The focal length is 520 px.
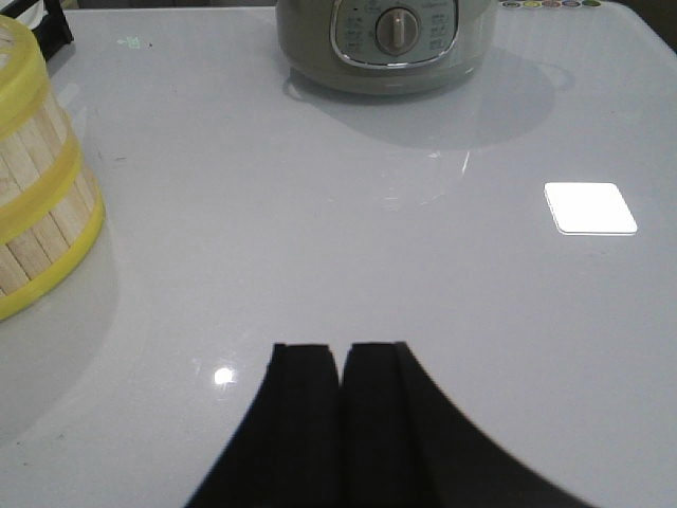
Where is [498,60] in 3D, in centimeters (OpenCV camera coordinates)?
(19.9, -21.9, 63.7)

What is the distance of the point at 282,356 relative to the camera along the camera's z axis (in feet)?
0.354

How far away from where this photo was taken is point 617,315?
0.353 m

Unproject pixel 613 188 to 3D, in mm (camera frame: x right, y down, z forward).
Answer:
(239, -45, 451)

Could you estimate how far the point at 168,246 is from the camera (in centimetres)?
41.5

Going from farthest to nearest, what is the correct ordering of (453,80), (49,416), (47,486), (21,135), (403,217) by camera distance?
(453,80) → (403,217) → (21,135) → (49,416) → (47,486)

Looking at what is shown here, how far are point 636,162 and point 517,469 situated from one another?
484 millimetres

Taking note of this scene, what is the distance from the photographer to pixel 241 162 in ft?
1.625

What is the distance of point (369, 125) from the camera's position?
537 millimetres

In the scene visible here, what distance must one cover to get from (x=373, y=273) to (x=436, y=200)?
10.2 centimetres

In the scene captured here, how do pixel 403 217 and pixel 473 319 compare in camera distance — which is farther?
pixel 403 217

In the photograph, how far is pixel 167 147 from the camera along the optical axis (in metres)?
0.519

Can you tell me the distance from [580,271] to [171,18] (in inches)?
26.18

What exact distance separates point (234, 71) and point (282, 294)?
0.373 meters

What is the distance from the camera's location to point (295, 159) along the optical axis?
1.626 feet

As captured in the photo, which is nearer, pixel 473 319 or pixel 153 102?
pixel 473 319

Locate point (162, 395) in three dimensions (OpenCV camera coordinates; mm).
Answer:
(-105, 94, 319)

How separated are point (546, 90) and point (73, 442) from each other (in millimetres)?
553

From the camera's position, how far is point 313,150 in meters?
0.505

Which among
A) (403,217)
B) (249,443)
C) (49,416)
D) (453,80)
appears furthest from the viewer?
(453,80)

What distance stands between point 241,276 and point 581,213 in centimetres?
27.8

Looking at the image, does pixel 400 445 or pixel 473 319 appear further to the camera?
pixel 473 319

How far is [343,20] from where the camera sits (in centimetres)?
49.5
